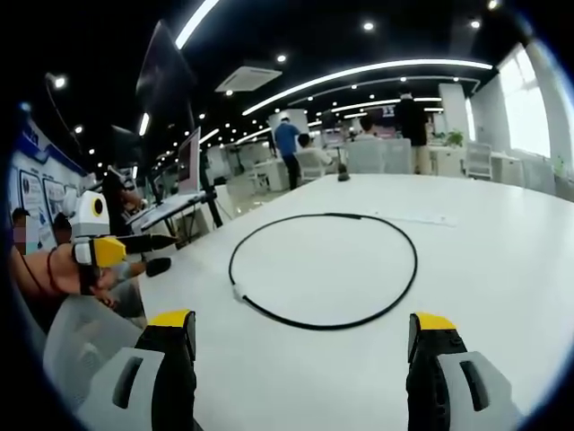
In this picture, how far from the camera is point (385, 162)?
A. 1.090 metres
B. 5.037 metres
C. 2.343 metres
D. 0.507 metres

A. 1.090 metres

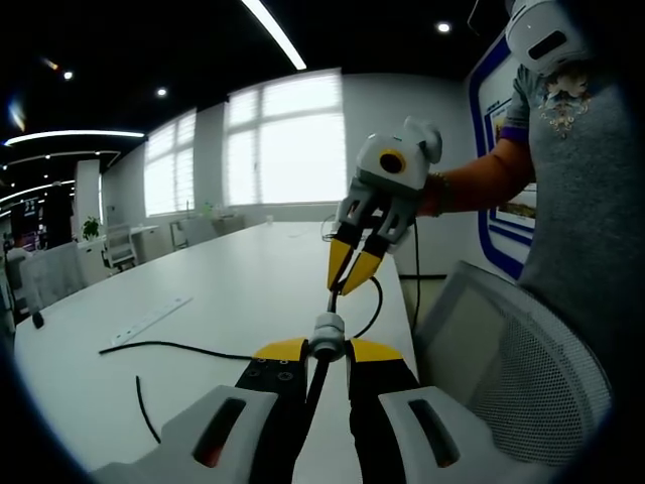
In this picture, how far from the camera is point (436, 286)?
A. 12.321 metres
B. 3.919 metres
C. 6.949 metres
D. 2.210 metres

D. 2.210 metres

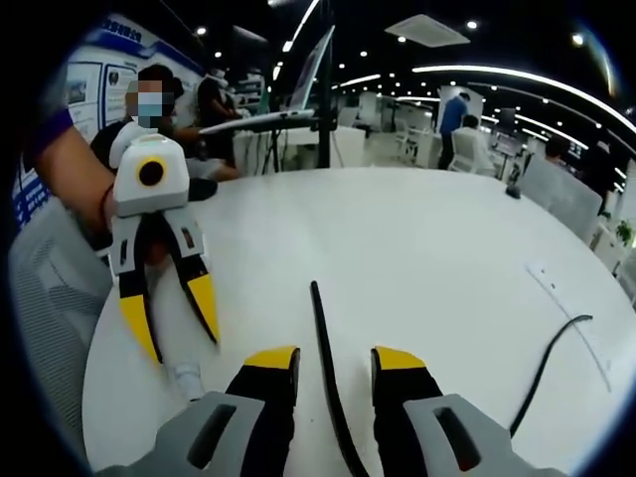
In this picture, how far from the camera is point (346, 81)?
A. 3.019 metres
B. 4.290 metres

B. 4.290 metres

